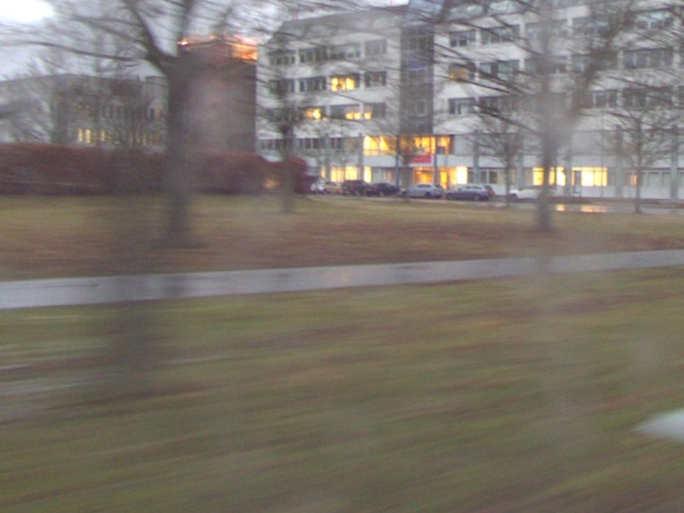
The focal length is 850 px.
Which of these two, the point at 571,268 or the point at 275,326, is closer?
the point at 275,326

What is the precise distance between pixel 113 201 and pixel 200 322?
85.0ft

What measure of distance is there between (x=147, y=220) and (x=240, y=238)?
6.55m

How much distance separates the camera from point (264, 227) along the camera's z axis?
22.2 meters

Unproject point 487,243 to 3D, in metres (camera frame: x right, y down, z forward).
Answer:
(3.17, -0.27, 18.31)

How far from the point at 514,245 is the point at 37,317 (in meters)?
11.2

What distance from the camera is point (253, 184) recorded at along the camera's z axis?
130 ft

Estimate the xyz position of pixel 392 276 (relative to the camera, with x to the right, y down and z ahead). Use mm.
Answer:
(751, 271, 12300)

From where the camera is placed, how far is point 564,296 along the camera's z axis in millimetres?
9863

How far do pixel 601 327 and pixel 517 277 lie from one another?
4073mm

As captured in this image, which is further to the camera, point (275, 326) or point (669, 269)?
point (669, 269)

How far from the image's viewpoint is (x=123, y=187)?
35.0 meters

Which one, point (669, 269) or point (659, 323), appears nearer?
point (659, 323)

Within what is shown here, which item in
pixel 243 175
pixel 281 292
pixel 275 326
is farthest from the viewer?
pixel 243 175

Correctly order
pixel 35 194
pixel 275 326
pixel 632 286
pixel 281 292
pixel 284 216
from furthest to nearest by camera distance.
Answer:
pixel 35 194 > pixel 284 216 > pixel 632 286 > pixel 281 292 > pixel 275 326

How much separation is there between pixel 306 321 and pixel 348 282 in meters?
3.27

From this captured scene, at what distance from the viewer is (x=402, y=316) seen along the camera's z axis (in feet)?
27.7

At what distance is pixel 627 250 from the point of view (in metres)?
17.1

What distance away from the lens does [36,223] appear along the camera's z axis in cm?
2259

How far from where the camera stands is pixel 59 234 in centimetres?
1842

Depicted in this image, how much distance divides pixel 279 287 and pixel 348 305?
2303 millimetres

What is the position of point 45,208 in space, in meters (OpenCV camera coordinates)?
(-9.65, -1.57, 28.77)

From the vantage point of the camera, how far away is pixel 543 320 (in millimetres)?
8326
